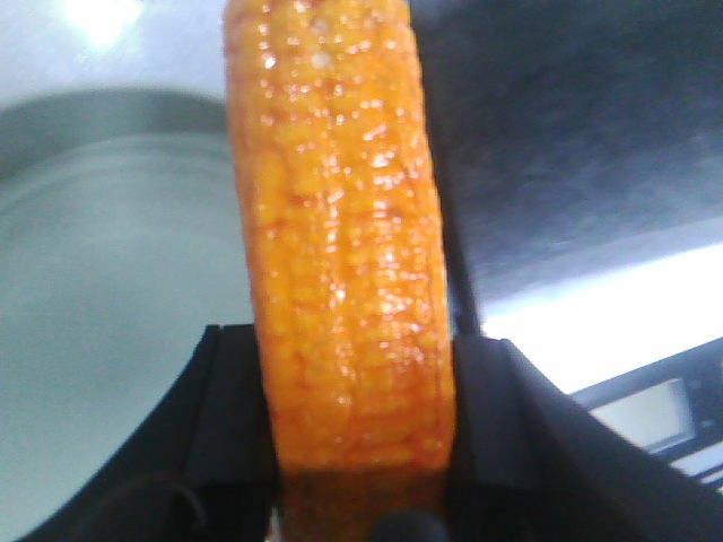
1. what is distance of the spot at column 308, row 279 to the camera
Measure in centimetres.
8.1
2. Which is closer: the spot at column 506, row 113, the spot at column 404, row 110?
spot at column 404, row 110
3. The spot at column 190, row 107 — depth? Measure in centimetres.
16.5
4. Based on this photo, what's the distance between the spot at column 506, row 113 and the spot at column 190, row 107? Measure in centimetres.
9.4
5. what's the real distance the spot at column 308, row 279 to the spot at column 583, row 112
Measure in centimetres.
12.5
